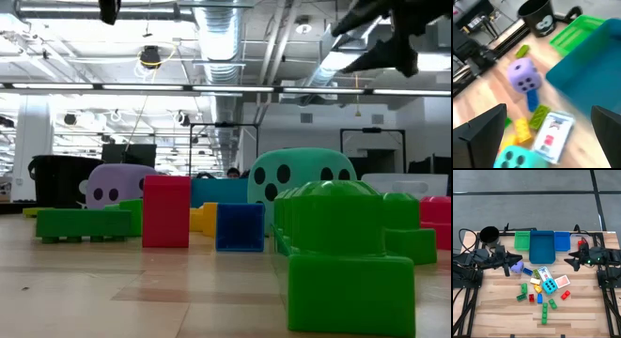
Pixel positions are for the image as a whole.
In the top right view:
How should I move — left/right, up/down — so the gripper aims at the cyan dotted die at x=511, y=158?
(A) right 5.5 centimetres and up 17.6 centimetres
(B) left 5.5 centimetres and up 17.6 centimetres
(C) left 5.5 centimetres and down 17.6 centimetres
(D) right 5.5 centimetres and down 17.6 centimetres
(C)
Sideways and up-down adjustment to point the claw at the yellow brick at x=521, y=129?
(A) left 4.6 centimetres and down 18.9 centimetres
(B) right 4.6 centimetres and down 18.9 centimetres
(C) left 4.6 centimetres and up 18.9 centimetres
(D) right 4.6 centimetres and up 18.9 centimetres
(A)
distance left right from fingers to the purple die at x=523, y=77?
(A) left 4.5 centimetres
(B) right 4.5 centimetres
(A)
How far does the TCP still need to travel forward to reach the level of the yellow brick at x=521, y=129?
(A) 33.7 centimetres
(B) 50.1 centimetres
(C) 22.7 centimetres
(C)
